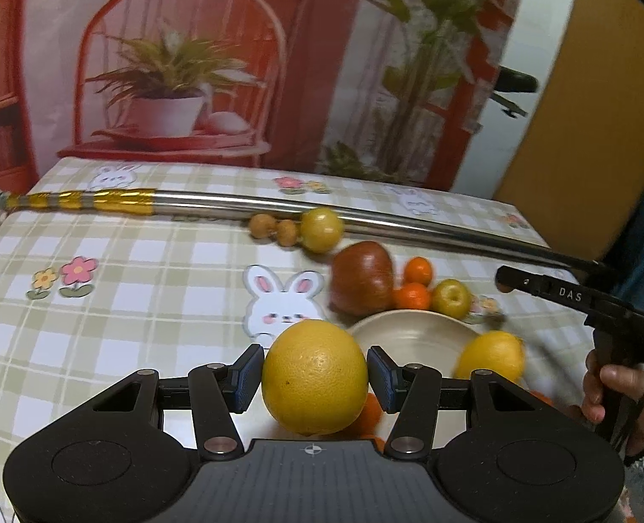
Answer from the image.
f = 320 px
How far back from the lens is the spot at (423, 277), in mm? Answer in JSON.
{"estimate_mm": 313}
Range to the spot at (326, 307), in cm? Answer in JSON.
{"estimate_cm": 28.9}
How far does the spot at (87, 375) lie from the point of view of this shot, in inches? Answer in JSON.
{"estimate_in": 6.9}
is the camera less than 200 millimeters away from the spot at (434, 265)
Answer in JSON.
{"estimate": false}
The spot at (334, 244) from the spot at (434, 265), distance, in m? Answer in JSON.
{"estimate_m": 0.140}
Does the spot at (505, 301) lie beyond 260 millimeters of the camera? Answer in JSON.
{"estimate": true}
